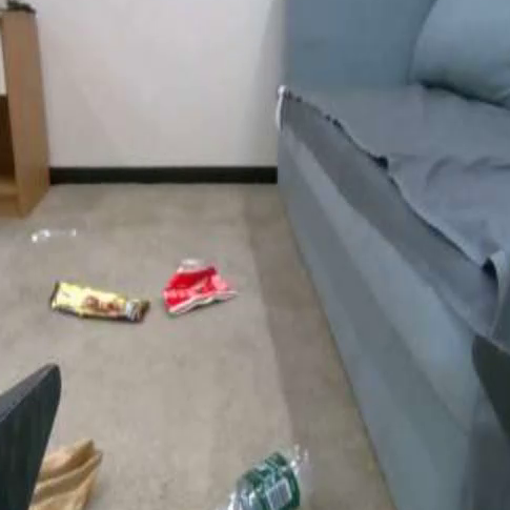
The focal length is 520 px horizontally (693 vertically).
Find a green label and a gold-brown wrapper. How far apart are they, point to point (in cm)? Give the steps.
Green label: at (274, 493), depth: about 59.9 cm
Gold-brown wrapper: at (99, 300), depth: about 109.6 cm
Difference across the image: about 36.6 cm
Depth difference = 109.6 - 59.9 = 49.7 cm
Total distance = sqrt(difference across the image^2 + depth difference^2) = sqrt(36.6^2 + 49.7^2) = 61.7 cm
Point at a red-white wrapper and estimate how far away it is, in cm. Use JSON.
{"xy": [198, 287], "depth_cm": 113.2}
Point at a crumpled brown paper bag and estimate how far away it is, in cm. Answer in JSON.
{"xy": [61, 488], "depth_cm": 63.5}
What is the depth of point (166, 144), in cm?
184.7
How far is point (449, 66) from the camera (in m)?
1.318
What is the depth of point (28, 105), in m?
1.627
